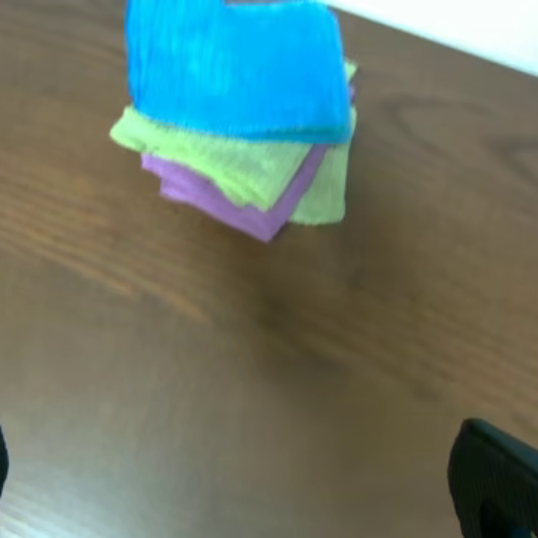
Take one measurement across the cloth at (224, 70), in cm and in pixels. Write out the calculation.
Physical span ~ 15.2 cm
Opposite edges: (129, 69), (343, 72)
Apparent span = sqrt((343 - 129)**2 + (72 - 69)**2) = 214 px
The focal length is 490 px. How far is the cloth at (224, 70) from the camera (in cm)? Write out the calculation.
Distance from the camera = focal length * physical span / apparent span = 490 * 15.2 / 214 = 34.8 cm
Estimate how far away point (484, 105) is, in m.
0.471
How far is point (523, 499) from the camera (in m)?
0.072
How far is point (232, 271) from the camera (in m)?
0.390
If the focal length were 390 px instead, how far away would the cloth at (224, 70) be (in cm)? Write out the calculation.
Distance from the camera = focal length * physical span / apparent span = 390 * 15.2 / 214 = 27.7 cm
